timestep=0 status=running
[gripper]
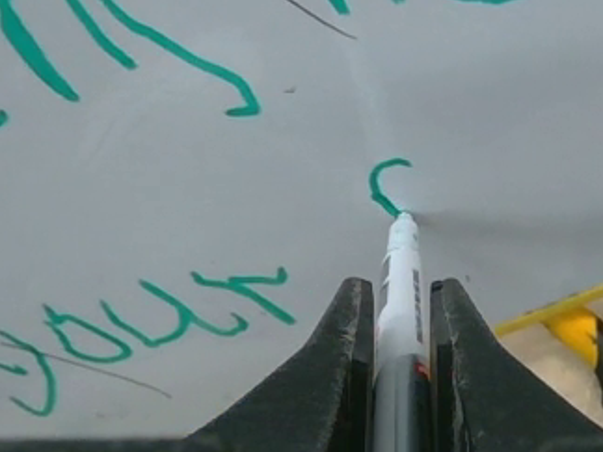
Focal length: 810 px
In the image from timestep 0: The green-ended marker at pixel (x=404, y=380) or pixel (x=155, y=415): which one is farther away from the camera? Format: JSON {"value": "pixel (x=155, y=415)"}
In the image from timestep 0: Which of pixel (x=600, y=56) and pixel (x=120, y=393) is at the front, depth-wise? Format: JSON {"value": "pixel (x=600, y=56)"}
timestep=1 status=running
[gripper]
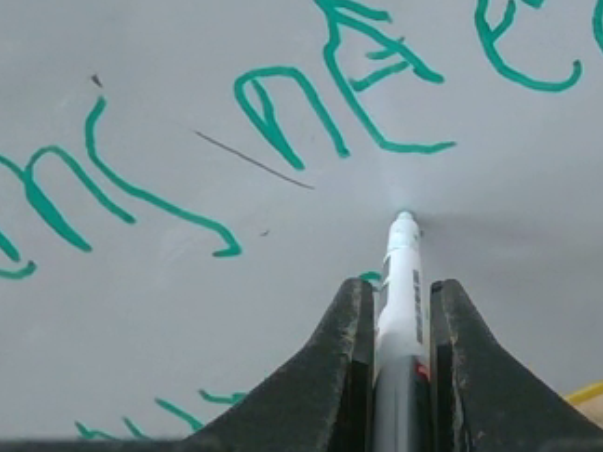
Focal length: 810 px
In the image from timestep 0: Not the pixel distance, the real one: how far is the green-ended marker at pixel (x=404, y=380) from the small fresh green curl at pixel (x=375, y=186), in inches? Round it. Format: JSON {"value_in": 4}
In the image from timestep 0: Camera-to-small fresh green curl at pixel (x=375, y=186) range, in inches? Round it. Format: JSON {"value_in": 8}
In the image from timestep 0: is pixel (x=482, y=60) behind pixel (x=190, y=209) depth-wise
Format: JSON {"value": false}
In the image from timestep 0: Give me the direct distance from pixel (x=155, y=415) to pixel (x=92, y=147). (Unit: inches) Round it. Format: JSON {"value_in": 5}
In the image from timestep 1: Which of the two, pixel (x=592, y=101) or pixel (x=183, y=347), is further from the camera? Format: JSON {"value": "pixel (x=183, y=347)"}
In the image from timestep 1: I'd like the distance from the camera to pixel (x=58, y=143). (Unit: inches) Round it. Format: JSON {"value_in": 8}
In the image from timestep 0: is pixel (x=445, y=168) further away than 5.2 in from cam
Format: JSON {"value": true}
